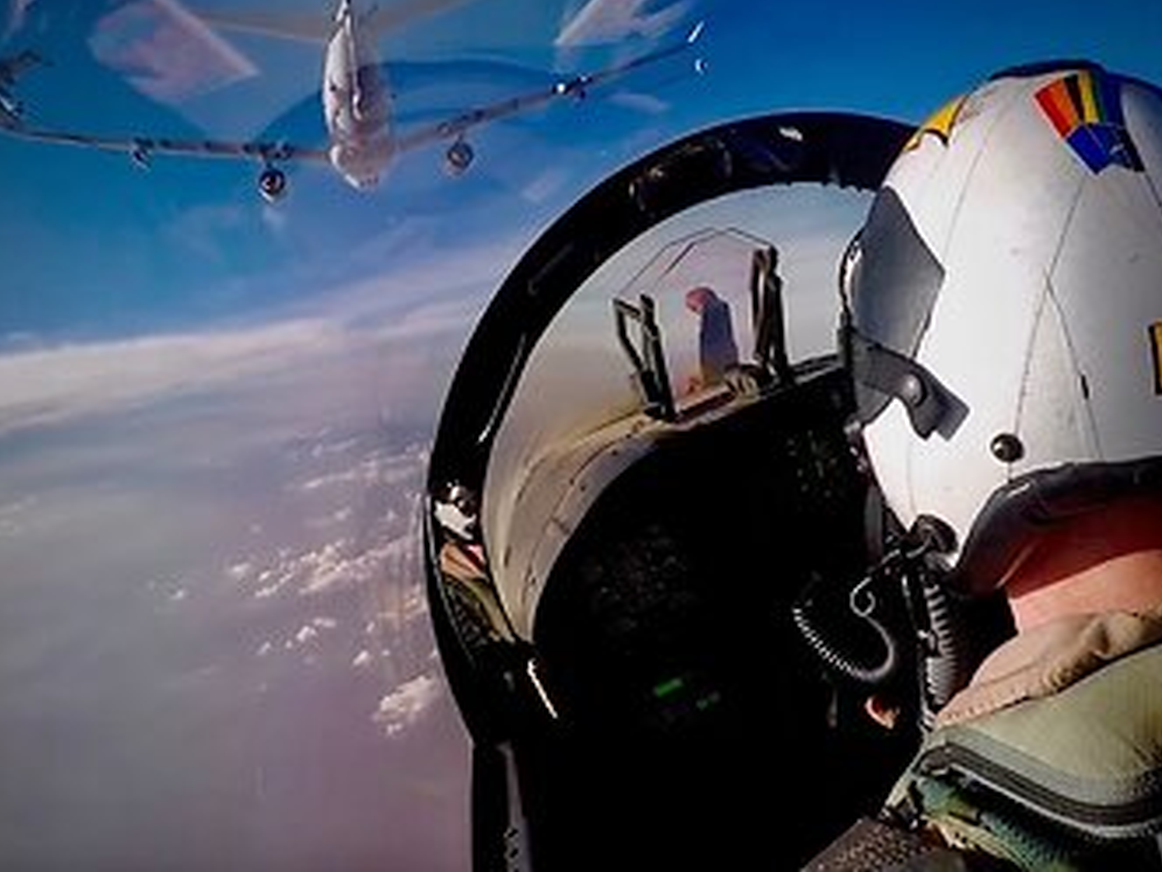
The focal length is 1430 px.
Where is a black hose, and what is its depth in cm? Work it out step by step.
Location: (943, 649)
Edge pixels: (932, 576), (932, 719)
Size in pixels = 719 - 576 = 143 px
Actual size ≈ 8.7 cm
Depth = focal length × actual size / size in pixels = 1430 × 8.7 / 143 = 87.0 cm
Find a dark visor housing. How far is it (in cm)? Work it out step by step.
Location: (894, 320)
Edge pixels: (880, 190), (918, 436)
Size in pixels = √((918 - 880)² + (436 - 190)²) = 249 px
Actual size ≈ 13.5 cm
Depth = focal length × actual size / size in pixels = 1430 × 13.5 / 249 = 77.5 cm
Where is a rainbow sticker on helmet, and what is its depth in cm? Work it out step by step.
Location: (1090, 120)
Edge pixels: (1058, 78), (1132, 169)
Size in pixels = √((1132 - 1058)² + (169 - 78)²) = 117 px
Actual size ≈ 6.1 cm
Depth = focal length × actual size / size in pixels = 1430 × 6.1 / 117 = 74.6 cm
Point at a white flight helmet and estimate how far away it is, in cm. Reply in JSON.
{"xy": [1065, 309], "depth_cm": 72.3}
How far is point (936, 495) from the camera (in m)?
0.78
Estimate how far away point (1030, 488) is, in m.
0.74
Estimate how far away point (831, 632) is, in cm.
98.2
